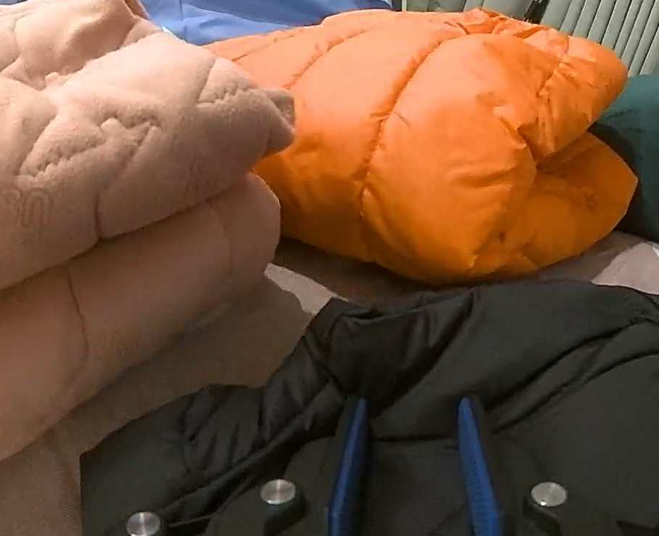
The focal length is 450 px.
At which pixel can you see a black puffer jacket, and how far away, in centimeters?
(589, 419), 10.3 centimeters

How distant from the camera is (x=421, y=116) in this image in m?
0.160

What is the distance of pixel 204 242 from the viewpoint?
0.142 metres

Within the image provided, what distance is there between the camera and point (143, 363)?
0.470 feet

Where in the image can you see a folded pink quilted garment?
(14, 215)

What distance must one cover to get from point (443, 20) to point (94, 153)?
0.846 ft

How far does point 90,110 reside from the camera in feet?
0.340

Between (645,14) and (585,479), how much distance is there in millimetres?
1173

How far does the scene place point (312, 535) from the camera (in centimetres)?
6.6

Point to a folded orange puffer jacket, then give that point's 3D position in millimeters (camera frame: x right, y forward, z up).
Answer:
(451,143), at (42, 154, 45)

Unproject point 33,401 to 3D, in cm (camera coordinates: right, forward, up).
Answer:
(-8.8, 10.7, -3.5)

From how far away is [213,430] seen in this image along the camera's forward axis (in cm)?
11.4

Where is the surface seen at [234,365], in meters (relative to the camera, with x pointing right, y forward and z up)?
(-0.033, 0.149, -0.032)

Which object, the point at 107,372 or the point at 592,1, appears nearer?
the point at 107,372

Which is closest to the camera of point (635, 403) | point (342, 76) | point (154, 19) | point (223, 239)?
point (635, 403)

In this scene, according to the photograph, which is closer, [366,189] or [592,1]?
[366,189]

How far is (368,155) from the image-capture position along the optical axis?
0.523 feet

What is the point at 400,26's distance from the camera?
22.0 cm

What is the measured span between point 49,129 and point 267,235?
8.5cm

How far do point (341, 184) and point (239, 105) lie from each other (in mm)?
56
